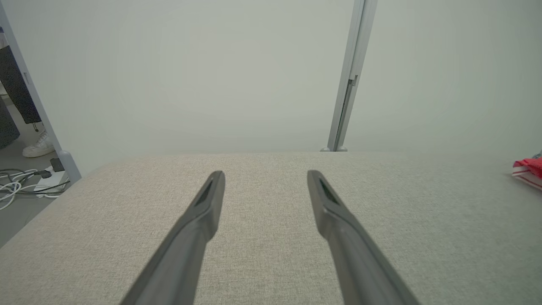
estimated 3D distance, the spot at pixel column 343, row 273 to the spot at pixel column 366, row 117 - 808 millimeters.
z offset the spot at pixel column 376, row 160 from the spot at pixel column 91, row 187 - 90 millimeters.
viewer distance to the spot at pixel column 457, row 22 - 622 millimeters.
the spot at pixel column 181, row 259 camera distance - 61 millimeters.
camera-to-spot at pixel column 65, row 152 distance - 747 millimeters.
